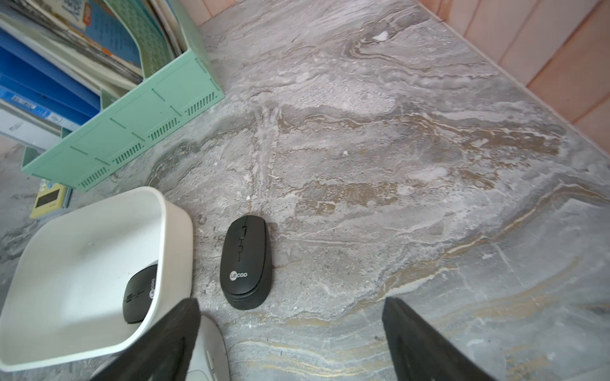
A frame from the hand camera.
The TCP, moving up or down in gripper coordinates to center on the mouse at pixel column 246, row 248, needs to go 81 millimetres down.
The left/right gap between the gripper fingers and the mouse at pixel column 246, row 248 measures 55 millimetres left.
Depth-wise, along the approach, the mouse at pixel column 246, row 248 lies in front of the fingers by 129 millimetres.
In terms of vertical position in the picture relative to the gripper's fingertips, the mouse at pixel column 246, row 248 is further up.
